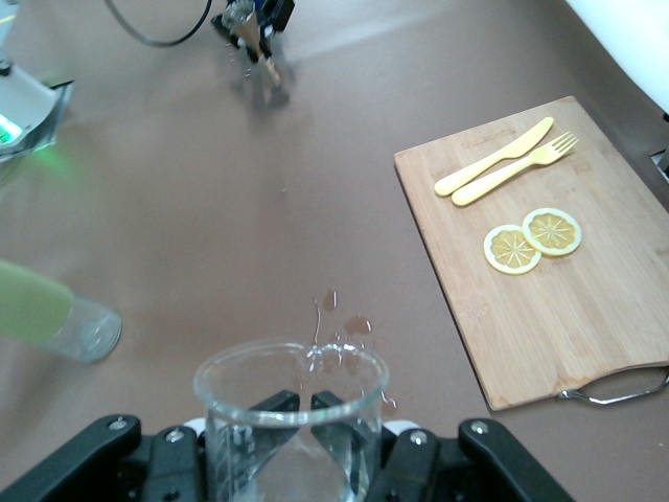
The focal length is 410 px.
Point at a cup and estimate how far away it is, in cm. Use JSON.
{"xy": [315, 459], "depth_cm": 9.7}
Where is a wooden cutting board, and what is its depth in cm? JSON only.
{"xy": [545, 332], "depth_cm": 38.7}
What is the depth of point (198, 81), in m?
0.76
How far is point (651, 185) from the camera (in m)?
0.44
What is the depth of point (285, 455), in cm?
10.0
